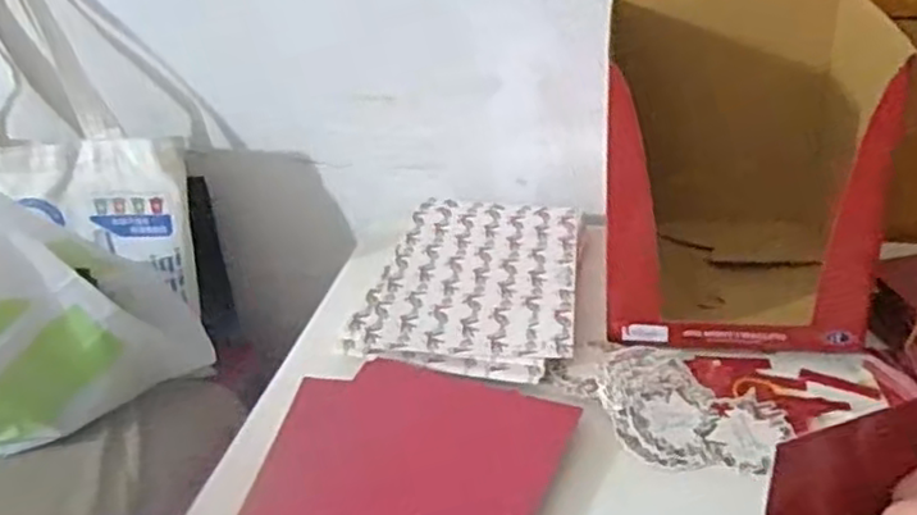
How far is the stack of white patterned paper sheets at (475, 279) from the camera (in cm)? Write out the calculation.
Opposite edges: (341, 335), (574, 333)
Actual size ≈ 22.1 cm
Size in the image = √((574 − 341)² + (335 − 333)²) = 233 px
Focal length ≈ 810 px
Depth = focal length × actual size / size in the image = 810 × 22.1 / 233 = 76.8 cm
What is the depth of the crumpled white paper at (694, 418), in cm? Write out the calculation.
Opposite edges: (599, 372), (769, 467)
Actual size ≈ 14.6 cm
Size in the image = √((769 − 599)² + (467 − 372)²) = 195 px
Depth = focal length × actual size / size in the image = 810 × 14.6 / 195 = 60.6 cm
